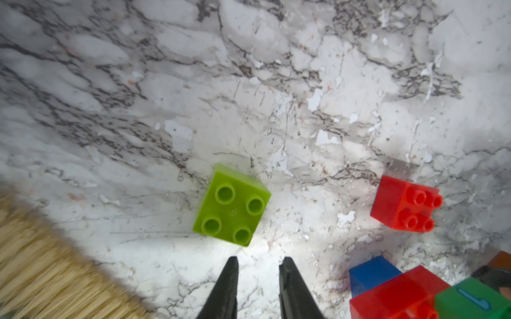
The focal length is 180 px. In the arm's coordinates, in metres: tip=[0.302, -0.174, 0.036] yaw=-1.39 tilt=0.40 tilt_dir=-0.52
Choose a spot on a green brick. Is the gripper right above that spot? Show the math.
Green brick: pixel (233, 206)
Spot straight below the gripper: (248, 239)
Error right in the picture ≈ -0.012 m
Error up in the picture ≈ 0.031 m
Picture right, in the arm's axes = (cos(yaw), sin(yaw)) = (cos(-1.39), sin(-1.39)) = (0.180, -0.984)
Picture up, in the arm's axes = (-sin(yaw), cos(yaw)) = (0.984, 0.180)
Move = error right × picture right + error up × picture up = -0.012 × (0.180, -0.984) + 0.031 × (0.984, 0.180) = (0.028, 0.017) m
Target = tip + move = (0.302, -0.174) + (0.028, 0.017) = (0.330, -0.157) m
Length of the move = √(0.028² + 0.017²) = 0.033 m
Lined up (within 0.02 m)? 0.033 ≥ 0.02, so no
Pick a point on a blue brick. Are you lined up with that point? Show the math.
Blue brick: pixel (376, 270)
Spot straight below the gripper: (248, 239)
Error right in the picture ≈ 0.097 m
Error up in the picture ≈ -0.034 m
Picture right, in the arm's axes = (cos(yaw), sin(yaw)) = (cos(-1.39), sin(-1.39)) = (0.180, -0.984)
Picture up, in the arm's axes = (-sin(yaw), cos(yaw)) = (0.984, 0.180)
Move = error right × picture right + error up × picture up = 0.097 × (0.180, -0.984) + (-0.034) × (0.984, 0.180) = (-0.016, -0.102) m
Target = tip + move = (0.302, -0.174) + (-0.016, -0.102) = (0.286, -0.276) m
Length of the move = √((-0.016)² + (-0.102)²) = 0.103 m
Lined up (within 0.02 m)? 0.103 ≥ 0.02, so no
